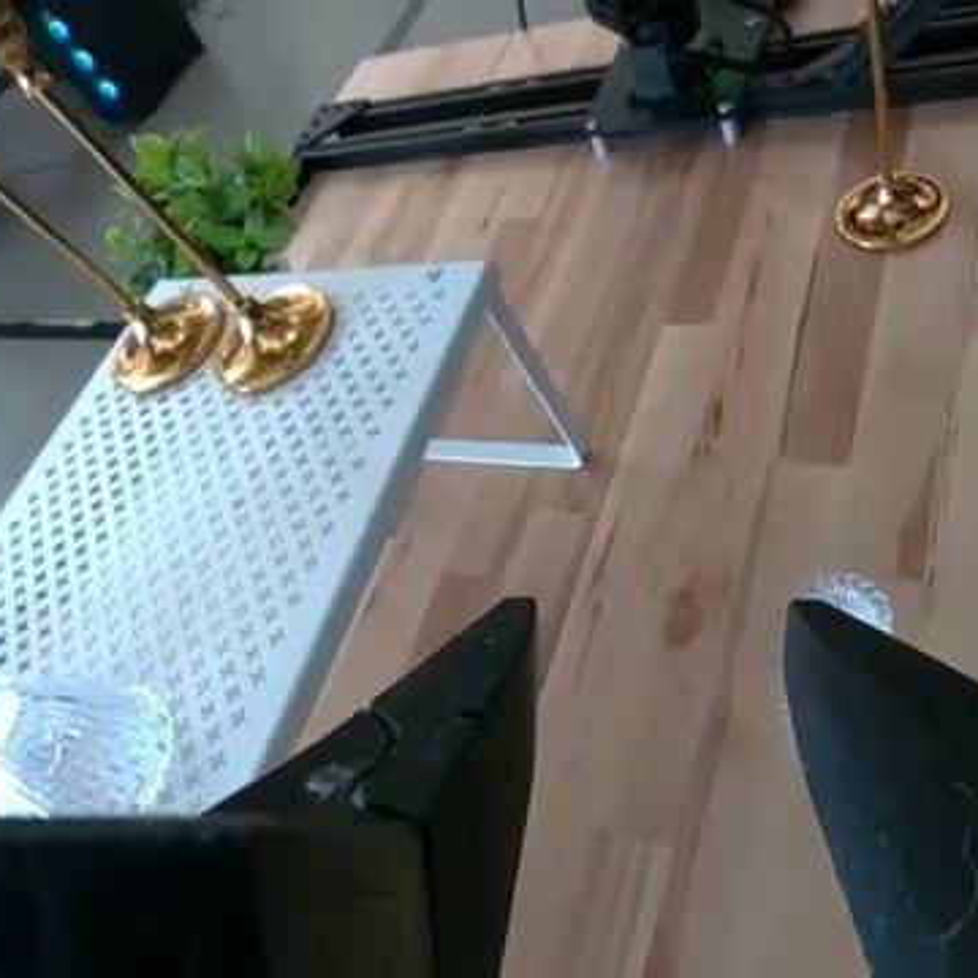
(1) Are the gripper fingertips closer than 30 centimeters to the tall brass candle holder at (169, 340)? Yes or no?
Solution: no
